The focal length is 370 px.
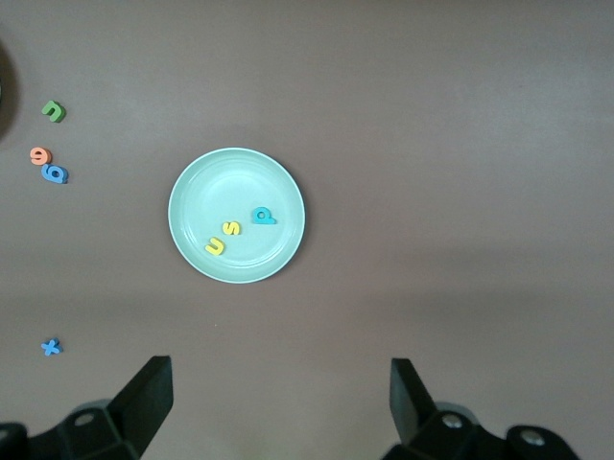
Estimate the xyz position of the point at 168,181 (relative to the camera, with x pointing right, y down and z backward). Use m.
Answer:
(-0.212, -0.075, -0.557)

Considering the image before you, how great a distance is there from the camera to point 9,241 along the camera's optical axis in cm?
57.4

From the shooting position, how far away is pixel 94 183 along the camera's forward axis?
0.56 metres

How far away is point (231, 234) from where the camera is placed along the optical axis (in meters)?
0.56

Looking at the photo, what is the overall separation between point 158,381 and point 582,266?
2.134 feet

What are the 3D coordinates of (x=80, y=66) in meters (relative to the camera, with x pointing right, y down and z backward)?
(-0.330, -0.238, -0.529)

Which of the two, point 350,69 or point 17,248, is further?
point 17,248

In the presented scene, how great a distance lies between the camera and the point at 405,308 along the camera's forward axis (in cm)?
58.7

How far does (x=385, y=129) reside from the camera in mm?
540

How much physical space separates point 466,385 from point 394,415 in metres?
0.56

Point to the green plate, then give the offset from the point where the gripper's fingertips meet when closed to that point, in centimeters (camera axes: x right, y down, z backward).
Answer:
(258, 182), offset (-6.4, -13.2, -38.4)

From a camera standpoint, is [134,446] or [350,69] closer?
[134,446]

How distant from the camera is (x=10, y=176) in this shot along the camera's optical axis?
55.7 cm

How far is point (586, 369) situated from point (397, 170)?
1.497 feet

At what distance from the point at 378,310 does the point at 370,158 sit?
23.8cm

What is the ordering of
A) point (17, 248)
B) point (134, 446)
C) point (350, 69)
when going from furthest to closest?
point (17, 248) > point (350, 69) > point (134, 446)

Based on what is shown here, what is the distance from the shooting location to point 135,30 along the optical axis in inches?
20.46

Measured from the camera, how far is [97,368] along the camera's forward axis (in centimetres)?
61.2
